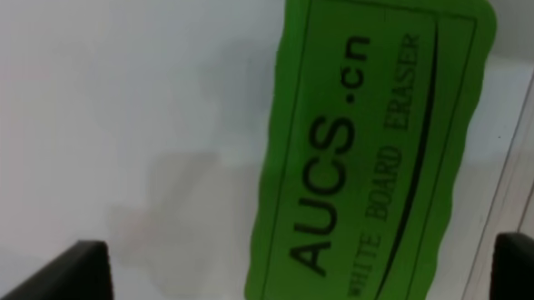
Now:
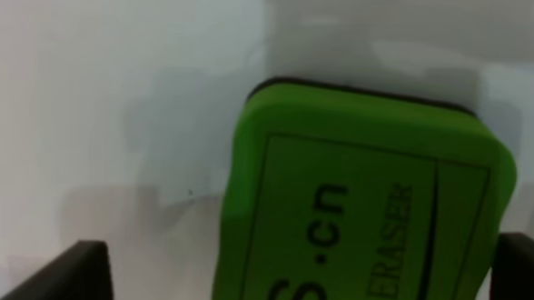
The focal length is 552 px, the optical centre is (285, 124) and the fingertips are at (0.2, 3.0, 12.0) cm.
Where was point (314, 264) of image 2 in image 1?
[345, 102]
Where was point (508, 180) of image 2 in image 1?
[490, 28]
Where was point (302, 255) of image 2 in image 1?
[336, 95]
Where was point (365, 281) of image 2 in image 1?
[383, 116]
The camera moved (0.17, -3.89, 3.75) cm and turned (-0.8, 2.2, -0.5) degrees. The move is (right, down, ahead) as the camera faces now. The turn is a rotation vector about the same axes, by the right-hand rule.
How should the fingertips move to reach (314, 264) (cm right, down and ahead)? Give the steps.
Match in image 1: (345, 102)
Lens distortion: small
Corrected for the turn = (345, 102) rotated by (0.8, -2.2, 0.5) degrees = (324, 95)
Disparity in y = 95 - 264 = -169 px
Pixels from centre = 95 - 124 = -29 px
Depth = (focal length * move down - pixels from centre * move ahead) / disparity = (552 * (-3.89) - (-29) * 3.75) / (-169) = (-2147.28 - (-108.75)) / (-169) = -2038.53 / (-169) = 12.1 cm
Right of the camera = (x - centre x) * depth / focal length = (314 - 285) * 12.1 / 552 = 0.6 cm
Down from the camera = (y - centre y) * depth / focal length = (264 - 124) * 12.1 / 552 = 3.1 cm
Offset = (right, down, depth) - fingertips = (0.6, 3.1, 12.1) - (0.2, 3.0, 12.0) = (0.4, 0.1, 0.1) cm
Between the fingers? yes
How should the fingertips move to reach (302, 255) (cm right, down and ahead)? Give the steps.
Match in image 1: (336, 95)
Lens distortion: small
Corrected for the turn = (336, 95) rotated by (0.8, -2.2, 0.5) degrees = (315, 88)
Disparity in y = 88 - 255 = -167 px
Pixels from centre = 88 - 124 = -36 px
Depth = (focal length * move down - pixels from centre * move ahead) / disparity = (552 * (-3.89) - (-36) * 3.75) / (-167) = (-2147.28 - (-135)) / (-167) = -2012.28 / (-167) = 12.0 cm
Right of the camera = (x - centre x) * depth / focal length = (302 - 285) * 12.0 / 552 = 0.4 cm
Down from the camera = (y - centre y) * depth / focal length = (255 - 124) * 12.0 / 552 = 2.8 cm
Offset = (right, down, depth) - fingertips = (0.4, 2.8, 12.0) - (0.2, 3.0, 12.0) = (0.2, -0.2, 0.0) cm
Between the fingers? yes
